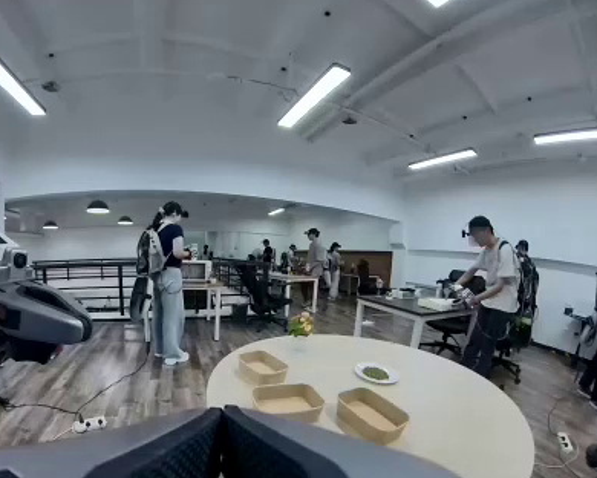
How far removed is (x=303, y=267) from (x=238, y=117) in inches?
123.68

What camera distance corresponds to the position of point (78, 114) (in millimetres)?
2497

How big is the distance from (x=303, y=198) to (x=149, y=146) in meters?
2.901

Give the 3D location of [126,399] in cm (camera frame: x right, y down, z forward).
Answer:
(-124.8, 118.7, 113.0)

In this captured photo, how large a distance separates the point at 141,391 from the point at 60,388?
0.750 metres

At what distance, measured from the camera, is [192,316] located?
11.197ft

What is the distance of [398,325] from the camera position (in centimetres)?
421.9

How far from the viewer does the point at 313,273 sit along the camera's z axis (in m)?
4.957

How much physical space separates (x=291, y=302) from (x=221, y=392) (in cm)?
315.5

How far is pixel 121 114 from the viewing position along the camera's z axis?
2.874 metres

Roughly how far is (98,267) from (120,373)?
234.7cm

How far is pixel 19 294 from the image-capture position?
10.7 cm

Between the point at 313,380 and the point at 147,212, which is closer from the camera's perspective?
the point at 313,380

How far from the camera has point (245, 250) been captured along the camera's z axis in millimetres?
5073

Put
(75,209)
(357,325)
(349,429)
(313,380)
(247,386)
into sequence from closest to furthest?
(349,429)
(247,386)
(313,380)
(357,325)
(75,209)

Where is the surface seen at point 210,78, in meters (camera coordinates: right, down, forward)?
(-1.076, -2.333, 2.930)

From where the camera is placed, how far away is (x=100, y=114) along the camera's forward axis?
269.0 cm

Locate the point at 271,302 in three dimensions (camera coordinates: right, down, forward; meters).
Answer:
(-0.384, 0.957, 3.426)

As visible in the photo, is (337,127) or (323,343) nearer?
(323,343)

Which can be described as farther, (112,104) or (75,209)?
(75,209)

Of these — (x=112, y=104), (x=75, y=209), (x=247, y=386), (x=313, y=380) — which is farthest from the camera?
(x=75, y=209)

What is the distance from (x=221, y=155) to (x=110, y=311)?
323.9 centimetres

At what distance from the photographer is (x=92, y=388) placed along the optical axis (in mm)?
1104
